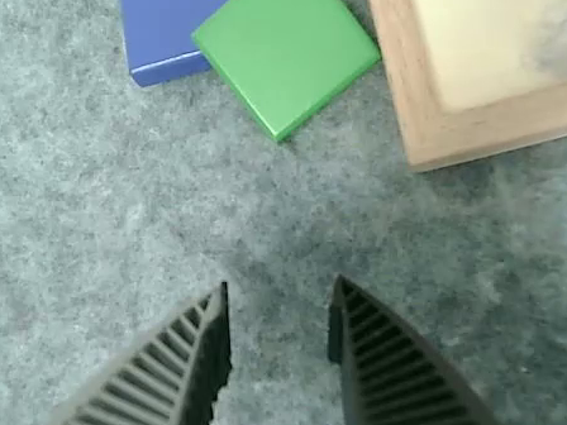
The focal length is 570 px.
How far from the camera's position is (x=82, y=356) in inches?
6.21

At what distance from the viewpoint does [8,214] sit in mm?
171

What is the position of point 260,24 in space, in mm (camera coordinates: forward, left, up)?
(145, 6, 47)

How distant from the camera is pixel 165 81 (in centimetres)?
16.4

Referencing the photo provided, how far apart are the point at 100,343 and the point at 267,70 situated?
86 mm

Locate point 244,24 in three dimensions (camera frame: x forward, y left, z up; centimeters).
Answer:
(14.5, 1.0, 4.7)

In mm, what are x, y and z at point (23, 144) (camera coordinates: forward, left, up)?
(173, 78, 20)

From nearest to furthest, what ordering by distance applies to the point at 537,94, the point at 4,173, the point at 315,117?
the point at 537,94 < the point at 315,117 < the point at 4,173

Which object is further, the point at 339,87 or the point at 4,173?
the point at 4,173

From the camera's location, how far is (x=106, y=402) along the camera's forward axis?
92 mm

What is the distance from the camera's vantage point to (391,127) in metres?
0.146

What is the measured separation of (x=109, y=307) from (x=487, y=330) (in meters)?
0.099

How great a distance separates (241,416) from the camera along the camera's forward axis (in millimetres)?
143

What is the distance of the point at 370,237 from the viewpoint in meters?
0.142

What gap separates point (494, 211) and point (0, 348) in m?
0.141

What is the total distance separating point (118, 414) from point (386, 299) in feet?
0.234

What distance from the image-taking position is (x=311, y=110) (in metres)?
0.144

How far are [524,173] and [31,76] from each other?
0.144m

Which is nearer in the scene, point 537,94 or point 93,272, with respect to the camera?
point 537,94

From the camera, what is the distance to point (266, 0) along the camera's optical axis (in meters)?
0.145

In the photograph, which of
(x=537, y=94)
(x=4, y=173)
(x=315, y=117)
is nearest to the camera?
(x=537, y=94)

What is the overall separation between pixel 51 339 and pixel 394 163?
106 mm

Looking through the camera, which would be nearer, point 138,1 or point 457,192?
point 457,192
